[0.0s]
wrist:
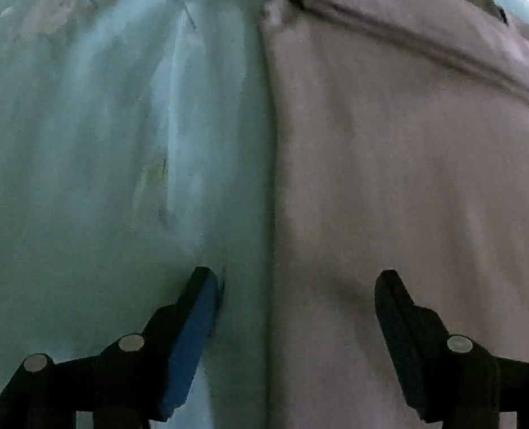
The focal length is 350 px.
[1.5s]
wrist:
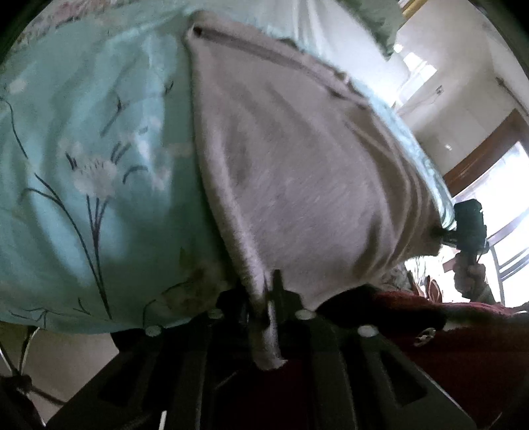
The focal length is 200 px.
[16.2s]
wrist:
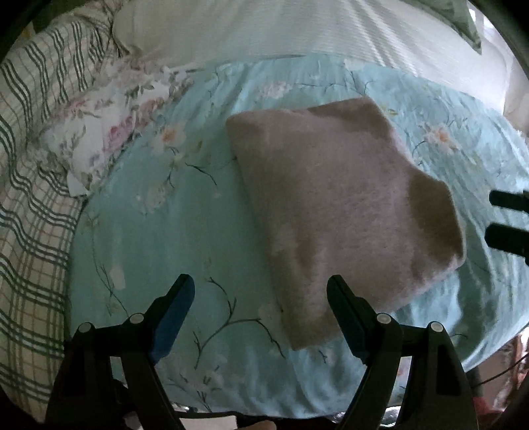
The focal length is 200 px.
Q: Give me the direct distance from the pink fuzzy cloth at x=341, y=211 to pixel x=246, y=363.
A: 18.1 centimeters.
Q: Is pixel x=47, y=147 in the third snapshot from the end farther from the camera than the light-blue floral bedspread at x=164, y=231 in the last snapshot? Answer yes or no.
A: No.
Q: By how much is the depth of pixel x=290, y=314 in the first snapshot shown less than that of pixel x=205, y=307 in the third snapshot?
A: 7.3 centimeters.
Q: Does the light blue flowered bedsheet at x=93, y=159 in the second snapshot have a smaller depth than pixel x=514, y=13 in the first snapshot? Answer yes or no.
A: Yes.
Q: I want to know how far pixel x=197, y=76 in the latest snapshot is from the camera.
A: 44.2 centimeters.
